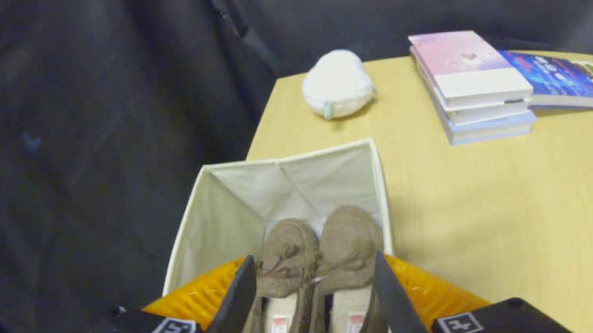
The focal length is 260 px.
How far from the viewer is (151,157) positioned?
1.639 ft

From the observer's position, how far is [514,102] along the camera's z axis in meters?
0.314

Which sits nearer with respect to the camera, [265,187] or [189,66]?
[265,187]

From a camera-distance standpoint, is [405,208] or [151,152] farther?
[151,152]

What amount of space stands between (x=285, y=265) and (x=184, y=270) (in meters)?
0.117

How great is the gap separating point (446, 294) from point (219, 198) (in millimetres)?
261

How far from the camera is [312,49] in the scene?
2.520 feet

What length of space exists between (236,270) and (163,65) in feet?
2.008

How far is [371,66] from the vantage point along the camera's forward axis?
0.662 m

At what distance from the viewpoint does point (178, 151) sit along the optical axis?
0.567m

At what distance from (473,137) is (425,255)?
25.1cm

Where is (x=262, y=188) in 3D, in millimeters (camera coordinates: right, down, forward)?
(-40, 29, 304)

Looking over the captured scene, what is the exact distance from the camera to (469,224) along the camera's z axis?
29.5 cm

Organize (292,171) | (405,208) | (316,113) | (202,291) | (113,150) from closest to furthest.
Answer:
(202,291) → (292,171) → (405,208) → (113,150) → (316,113)

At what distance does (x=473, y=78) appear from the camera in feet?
1.133

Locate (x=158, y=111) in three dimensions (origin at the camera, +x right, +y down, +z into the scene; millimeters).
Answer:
(-314, -139, 525)

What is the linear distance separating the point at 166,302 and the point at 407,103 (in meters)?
0.558

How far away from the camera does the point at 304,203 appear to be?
31.8 cm

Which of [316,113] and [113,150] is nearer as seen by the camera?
[113,150]

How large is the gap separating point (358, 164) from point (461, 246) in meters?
0.199

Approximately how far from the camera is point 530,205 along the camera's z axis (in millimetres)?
268

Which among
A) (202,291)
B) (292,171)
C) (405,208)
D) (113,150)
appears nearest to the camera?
(202,291)

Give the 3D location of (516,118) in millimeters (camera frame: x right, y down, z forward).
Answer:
(377, -95, 331)
